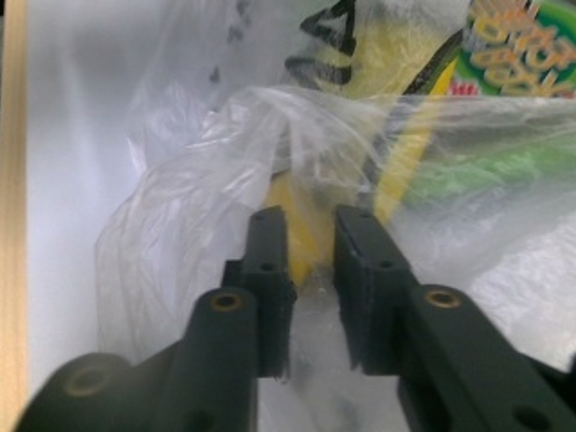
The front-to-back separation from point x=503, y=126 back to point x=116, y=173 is 6 cm.
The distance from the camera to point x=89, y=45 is 21 cm.
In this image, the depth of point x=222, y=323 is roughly 6 cm.
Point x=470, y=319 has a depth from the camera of 6 cm.
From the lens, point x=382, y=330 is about 7 cm away.
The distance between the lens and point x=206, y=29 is 19 cm.
